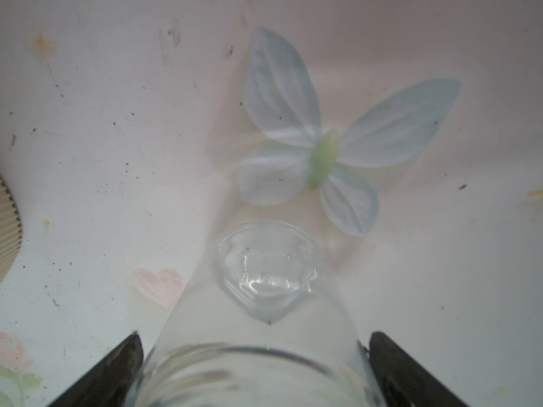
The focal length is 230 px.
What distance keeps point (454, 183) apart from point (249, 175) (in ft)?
0.363

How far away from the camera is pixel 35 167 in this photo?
0.134 meters

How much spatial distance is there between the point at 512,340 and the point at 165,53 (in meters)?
0.269

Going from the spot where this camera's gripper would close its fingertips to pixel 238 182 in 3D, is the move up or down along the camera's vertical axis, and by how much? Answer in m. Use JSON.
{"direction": "up", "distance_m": 0.066}

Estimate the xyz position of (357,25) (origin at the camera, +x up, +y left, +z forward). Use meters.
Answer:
(0.075, -0.038, 0.109)

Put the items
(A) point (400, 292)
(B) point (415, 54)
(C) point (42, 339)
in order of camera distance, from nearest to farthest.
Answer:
(B) point (415, 54)
(A) point (400, 292)
(C) point (42, 339)

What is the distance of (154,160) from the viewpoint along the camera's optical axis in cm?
13.1

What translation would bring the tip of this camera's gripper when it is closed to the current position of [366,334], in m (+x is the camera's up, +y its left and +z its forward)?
(-0.033, -0.073, 0.072)

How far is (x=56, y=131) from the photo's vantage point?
0.127 meters

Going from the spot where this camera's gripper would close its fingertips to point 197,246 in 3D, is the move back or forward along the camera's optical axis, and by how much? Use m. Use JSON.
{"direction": "forward", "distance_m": 0.055}

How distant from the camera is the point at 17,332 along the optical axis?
18.0cm

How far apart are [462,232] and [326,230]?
76mm

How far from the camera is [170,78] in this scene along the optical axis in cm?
11.8

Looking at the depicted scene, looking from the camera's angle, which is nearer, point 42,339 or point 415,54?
point 415,54

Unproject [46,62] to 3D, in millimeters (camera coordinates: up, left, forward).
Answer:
(71, 122, 117)

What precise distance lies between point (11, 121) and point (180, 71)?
110 mm

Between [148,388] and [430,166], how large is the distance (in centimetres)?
15.6

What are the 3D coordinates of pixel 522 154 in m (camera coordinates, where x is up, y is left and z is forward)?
(0.023, -0.124, 0.125)

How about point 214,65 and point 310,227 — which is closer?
point 214,65

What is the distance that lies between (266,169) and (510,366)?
0.703ft

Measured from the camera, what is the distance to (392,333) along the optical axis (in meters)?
0.163

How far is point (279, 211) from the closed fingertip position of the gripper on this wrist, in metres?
0.068

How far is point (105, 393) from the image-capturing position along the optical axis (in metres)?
0.064

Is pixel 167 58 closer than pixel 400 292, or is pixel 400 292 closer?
pixel 167 58

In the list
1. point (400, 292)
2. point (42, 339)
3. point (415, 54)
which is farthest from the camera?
point (42, 339)

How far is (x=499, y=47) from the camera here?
11.1 cm

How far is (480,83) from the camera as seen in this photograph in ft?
0.379
